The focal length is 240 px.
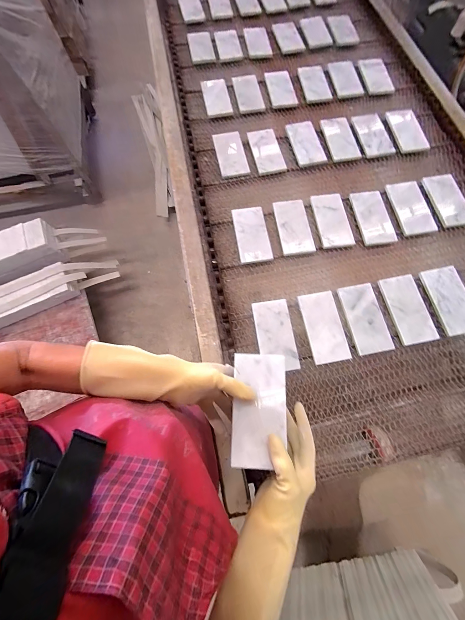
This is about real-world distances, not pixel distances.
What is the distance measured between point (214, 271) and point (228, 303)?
0.09 metres

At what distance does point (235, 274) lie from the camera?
0.59 m

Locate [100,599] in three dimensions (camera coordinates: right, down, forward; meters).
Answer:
(-0.081, 0.177, 0.146)

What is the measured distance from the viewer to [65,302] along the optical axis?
1162 millimetres

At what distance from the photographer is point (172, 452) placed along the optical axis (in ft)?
0.84

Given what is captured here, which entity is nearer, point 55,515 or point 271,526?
point 55,515

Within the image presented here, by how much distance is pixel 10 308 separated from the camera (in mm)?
1098

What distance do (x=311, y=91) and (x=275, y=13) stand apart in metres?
0.58

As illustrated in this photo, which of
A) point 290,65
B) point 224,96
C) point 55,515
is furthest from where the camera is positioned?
point 290,65

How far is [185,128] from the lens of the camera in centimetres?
76.5

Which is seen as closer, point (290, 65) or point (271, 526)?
point (271, 526)

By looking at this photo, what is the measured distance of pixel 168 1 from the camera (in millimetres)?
1021

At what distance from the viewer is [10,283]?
1.11m

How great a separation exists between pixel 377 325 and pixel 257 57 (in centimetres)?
105.5

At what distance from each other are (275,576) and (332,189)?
0.80 metres

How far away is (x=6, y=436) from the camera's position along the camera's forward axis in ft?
0.62

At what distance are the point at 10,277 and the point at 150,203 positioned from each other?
0.95 metres

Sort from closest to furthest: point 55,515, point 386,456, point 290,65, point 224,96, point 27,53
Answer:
1. point 55,515
2. point 386,456
3. point 224,96
4. point 290,65
5. point 27,53

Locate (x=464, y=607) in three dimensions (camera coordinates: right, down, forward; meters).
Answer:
(1.236, 1.587, 1.272)

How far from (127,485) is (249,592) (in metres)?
0.22

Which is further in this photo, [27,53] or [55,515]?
[27,53]

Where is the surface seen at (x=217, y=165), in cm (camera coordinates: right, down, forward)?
(-4.5, -42.4, 70.0)

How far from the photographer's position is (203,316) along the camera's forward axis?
0.55m
